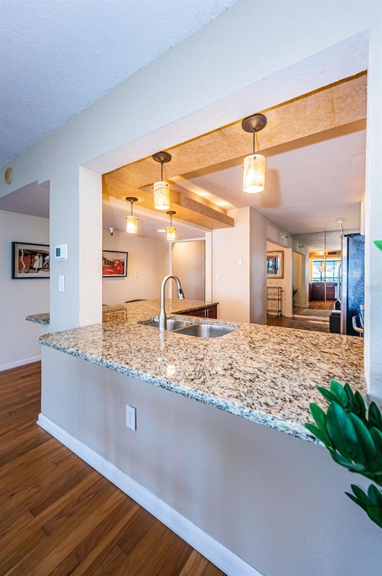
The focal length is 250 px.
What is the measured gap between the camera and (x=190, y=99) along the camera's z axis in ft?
3.56

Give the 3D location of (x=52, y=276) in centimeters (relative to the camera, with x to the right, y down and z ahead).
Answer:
(-107, -9, 190)

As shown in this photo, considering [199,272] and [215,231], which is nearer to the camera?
[215,231]

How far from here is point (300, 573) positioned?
3.02ft

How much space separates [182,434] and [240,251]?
125 inches

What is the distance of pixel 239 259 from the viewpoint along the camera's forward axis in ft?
13.1

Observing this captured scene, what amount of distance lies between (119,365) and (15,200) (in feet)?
8.53

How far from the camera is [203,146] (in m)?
1.60

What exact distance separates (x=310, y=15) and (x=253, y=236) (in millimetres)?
3275

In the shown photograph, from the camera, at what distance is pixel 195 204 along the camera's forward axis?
306cm

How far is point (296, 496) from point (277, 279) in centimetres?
646

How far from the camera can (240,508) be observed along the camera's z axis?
1044mm

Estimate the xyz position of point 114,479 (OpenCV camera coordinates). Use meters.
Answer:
(-0.47, 1.18, 1.51)

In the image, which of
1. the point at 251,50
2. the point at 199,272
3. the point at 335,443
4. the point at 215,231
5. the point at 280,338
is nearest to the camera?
the point at 335,443

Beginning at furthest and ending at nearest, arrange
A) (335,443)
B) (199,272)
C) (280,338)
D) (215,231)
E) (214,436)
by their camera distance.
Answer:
(199,272) > (215,231) > (280,338) > (214,436) > (335,443)

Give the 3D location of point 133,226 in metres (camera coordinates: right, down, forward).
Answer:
(-0.60, -0.64, 2.56)

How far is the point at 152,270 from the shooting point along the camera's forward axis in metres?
5.57

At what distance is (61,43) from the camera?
1124mm

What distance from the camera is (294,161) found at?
2.38 metres

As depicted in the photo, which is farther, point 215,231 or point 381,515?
point 215,231

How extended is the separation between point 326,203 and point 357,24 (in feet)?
11.1

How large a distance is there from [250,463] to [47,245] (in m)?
3.93

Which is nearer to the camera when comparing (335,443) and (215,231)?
(335,443)
